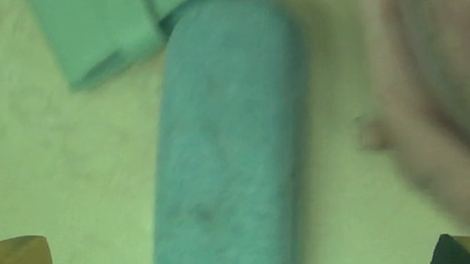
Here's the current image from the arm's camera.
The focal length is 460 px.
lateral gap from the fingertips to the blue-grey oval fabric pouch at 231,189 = 0.5 cm to the left
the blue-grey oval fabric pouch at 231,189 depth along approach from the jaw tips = 7.3 cm
